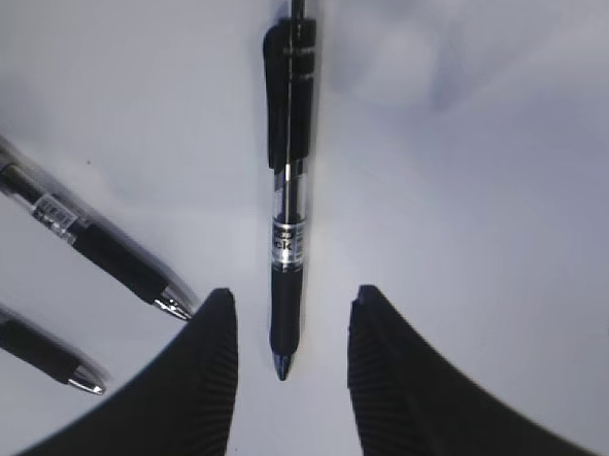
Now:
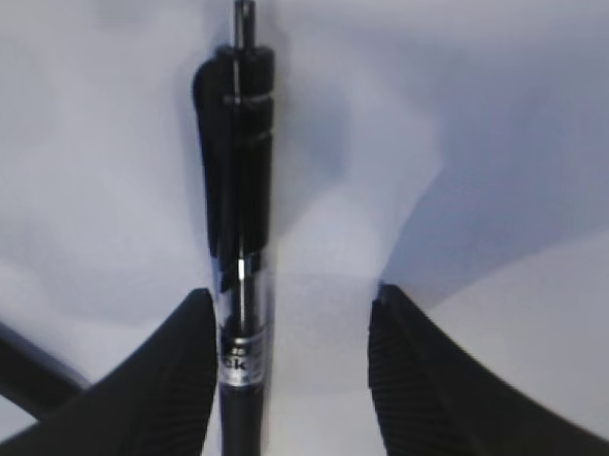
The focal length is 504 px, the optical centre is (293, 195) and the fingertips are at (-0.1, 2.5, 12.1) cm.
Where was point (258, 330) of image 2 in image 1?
[299, 221]
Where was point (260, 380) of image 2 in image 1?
[301, 261]
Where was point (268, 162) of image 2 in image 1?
[310, 96]
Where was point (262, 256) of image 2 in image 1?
[304, 163]
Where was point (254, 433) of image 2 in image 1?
[295, 307]
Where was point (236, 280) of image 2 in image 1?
[284, 182]
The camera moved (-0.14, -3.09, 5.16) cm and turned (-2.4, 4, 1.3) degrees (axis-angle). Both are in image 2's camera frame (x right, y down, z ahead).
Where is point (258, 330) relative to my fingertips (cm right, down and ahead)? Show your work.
In image 1: (299, 221)
Lens distortion: small
With the camera's turn undone = (299, 221) rotated by (2.4, -4, -1.3) degrees = (264, 200)
Disparity in y = 200 − 330 = -130 px
Pixels from centre = 200 − 195 = 5 px
Depth = (focal length × move down − pixels from centre × move ahead) / disparity = (504 × (-3.09) − 5 × 5.16) / (-130) = (-1557.36 − 25.8) / (-130) = -1583.16 / (-130) = 12.2 cm
Right of the camera = (x − centre x) × depth / focal length = (258 − 293) × 12.2 / 504 = -0.8 cm
Down from the camera = (y − centre y) × depth / focal length = (330 − 195) × 12.2 / 504 = 3.3 cm
Offset = (right, down, depth) − fingertips = (-0.8, 3.3, 12.2) − (-0.1, 2.5, 12.1) = (-0.7, 0.8, 0.1) cm
Would the fingertips close on that exact spot? yes
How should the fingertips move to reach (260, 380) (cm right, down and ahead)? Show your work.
In image 1: (301, 261)
Lens distortion: small
With the camera's turn undone = (301, 261) rotated by (2.4, -4, -1.3) degrees = (267, 240)
Disparity in y = 240 − 380 = -140 px
Pixels from centre = 240 − 195 = 45 px
Depth = (focal length × move down − pixels from centre × move ahead) / disparity = (504 × (-3.09) − 45 × 5.16) / (-140) = (-1557.36 − 232.2) / (-140) = -1789.56 / (-140) = 12.8 cm
Right of the camera = (x − centre x) × depth / focal length = (260 − 293) × 12.8 / 504 = -0.8 cm
Down from the camera = (y − centre y) × depth / focal length = (380 − 195) × 12.8 / 504 = 4.7 cm
Offset = (right, down, depth) − fingertips = (-0.8, 4.7, 12.8) − (-0.1, 2.5, 12.1) = (-0.7, 2.2, 0.7) cm
Would the fingertips close on that exact spot? no
